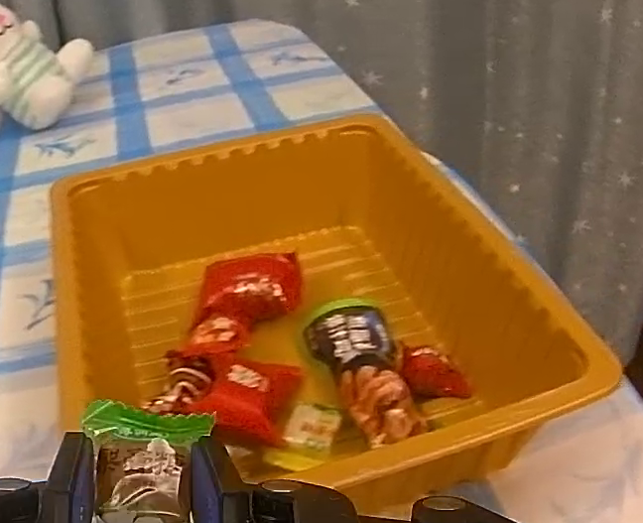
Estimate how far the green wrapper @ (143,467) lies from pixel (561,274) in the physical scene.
1277 millimetres
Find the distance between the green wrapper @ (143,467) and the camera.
126 millimetres
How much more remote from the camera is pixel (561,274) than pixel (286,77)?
611 millimetres
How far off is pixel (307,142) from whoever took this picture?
457 millimetres
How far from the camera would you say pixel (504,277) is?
332 millimetres
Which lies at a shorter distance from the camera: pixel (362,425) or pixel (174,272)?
pixel (362,425)
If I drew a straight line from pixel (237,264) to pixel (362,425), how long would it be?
123 millimetres
